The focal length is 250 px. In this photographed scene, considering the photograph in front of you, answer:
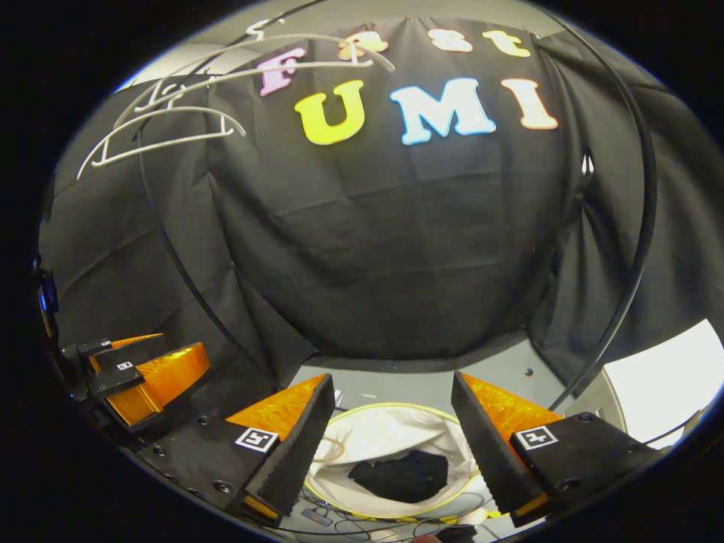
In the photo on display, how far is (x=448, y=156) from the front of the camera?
0.68 m

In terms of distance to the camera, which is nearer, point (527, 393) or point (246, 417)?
point (246, 417)

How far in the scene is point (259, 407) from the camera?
96 mm

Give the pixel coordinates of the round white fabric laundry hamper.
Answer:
(375, 434)

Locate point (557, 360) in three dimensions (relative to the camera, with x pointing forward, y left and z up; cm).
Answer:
(79.5, -92.0, -48.9)

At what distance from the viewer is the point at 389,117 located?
67.0 cm

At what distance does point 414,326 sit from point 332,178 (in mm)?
749

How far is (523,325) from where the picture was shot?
1.02 m

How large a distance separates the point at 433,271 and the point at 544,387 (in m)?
0.84

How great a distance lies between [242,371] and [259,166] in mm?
1005

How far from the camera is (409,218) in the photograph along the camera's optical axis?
78.9 cm

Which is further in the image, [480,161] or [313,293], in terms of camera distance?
[313,293]

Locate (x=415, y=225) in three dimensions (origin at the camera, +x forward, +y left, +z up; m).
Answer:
(0.795, -0.181, 0.178)

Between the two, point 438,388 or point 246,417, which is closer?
point 246,417

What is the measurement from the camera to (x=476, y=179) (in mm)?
681

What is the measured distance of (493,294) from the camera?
33.47 inches

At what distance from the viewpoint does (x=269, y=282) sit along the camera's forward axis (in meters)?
0.99

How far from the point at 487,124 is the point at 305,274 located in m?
0.94
